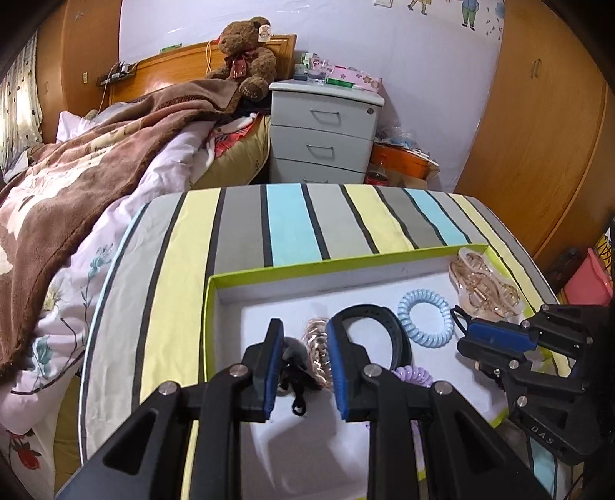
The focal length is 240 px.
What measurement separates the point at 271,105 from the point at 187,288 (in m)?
0.884

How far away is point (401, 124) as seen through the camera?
1037 mm

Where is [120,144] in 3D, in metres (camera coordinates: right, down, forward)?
(-0.589, -0.384, 0.513)

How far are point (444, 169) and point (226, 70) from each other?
1.278 m

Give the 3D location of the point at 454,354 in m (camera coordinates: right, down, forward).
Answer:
(0.123, 0.074, 0.155)

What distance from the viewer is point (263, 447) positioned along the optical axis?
4.23 inches

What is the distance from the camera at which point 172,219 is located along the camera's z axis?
23.4 cm

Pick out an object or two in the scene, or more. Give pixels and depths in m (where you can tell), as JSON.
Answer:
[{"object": "gold chain hair clip", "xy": [317, 352]}, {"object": "tabletop", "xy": [292, 227], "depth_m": 0.242}]

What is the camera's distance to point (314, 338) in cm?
14.9

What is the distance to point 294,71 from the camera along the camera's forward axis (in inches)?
34.62

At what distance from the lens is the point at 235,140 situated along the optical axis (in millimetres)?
689

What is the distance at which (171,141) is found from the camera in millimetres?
464

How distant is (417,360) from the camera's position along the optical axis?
0.152 m

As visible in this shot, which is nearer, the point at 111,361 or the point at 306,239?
the point at 111,361

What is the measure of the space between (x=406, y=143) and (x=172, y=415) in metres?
1.315

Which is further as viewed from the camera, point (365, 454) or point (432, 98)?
point (432, 98)

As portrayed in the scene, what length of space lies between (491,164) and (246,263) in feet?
3.970

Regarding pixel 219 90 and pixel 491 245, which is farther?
pixel 219 90
